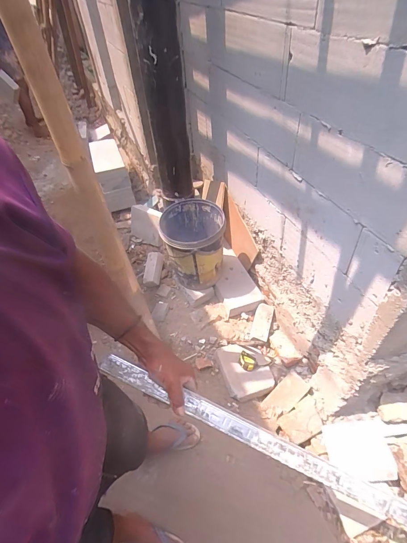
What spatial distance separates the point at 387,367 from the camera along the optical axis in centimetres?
103.0

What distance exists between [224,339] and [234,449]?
467 millimetres

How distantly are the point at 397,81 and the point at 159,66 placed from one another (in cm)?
94.2

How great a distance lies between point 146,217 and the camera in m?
1.91

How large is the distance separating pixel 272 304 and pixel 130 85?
56.49 inches

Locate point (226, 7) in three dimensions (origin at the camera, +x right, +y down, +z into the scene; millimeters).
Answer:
(79, -926, 1096)

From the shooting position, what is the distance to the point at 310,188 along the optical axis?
1.03 m

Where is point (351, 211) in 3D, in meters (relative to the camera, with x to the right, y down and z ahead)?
(0.420, -0.169, 0.885)

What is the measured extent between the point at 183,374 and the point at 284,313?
0.99 m

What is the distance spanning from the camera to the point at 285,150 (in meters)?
1.08

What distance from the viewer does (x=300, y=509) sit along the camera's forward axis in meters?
1.09

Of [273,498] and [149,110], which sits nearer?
[273,498]

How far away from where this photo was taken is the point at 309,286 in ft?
4.04

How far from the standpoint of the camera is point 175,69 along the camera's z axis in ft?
4.28

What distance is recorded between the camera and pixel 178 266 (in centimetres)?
151.2

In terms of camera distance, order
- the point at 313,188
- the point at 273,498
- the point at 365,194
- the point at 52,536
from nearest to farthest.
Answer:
the point at 52,536, the point at 365,194, the point at 313,188, the point at 273,498

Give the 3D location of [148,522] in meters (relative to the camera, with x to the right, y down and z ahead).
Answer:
(-0.185, 0.843, 1.047)

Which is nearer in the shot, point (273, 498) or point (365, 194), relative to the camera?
point (365, 194)

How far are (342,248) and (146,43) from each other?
1.05m

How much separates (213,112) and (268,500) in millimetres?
1664

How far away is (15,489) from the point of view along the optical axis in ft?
0.79

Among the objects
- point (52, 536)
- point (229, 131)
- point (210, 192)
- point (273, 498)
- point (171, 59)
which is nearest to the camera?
point (52, 536)
